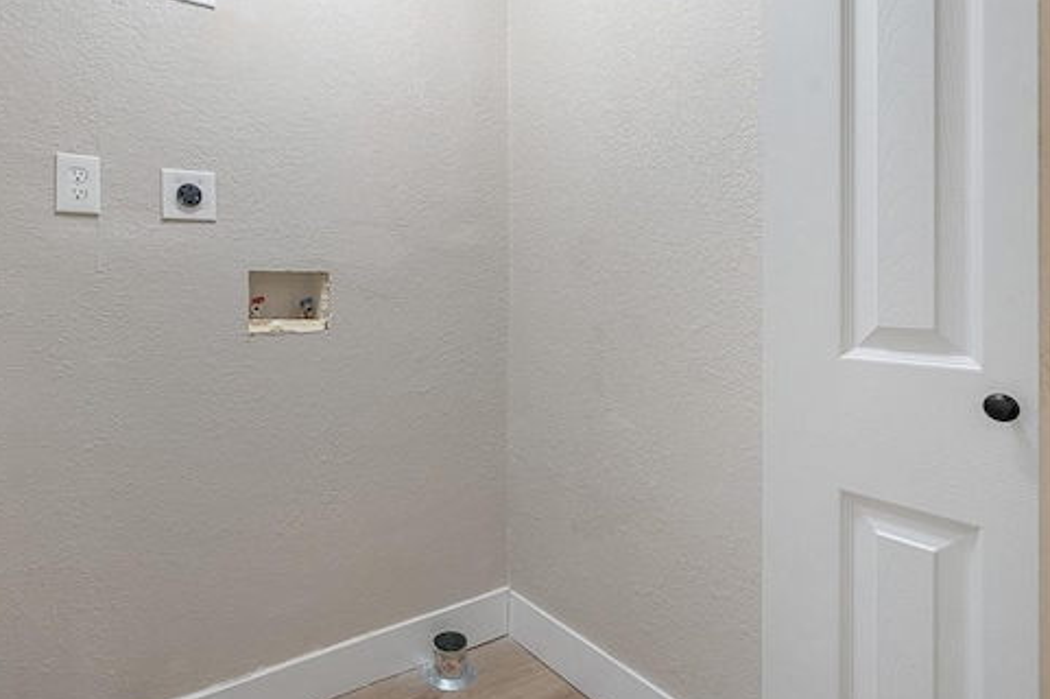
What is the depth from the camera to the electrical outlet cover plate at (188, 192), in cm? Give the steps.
Edges: (161, 195), (216, 195)
Actual size across the line of sight ~ 12.2 cm
Size in the image = 216 - 161 = 55 px
Focal length ~ 630 px
Depth = focal length * actual size / size in the image = 630 * 12.2 / 55 = 139.7 cm
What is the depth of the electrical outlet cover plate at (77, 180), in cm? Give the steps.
Edges: (77, 154), (77, 215)
Actual size across the line of sight ~ 12.2 cm
Size in the image = 215 - 154 = 61 px
Depth = focal length * actual size / size in the image = 630 * 12.2 / 61 = 126.0 cm
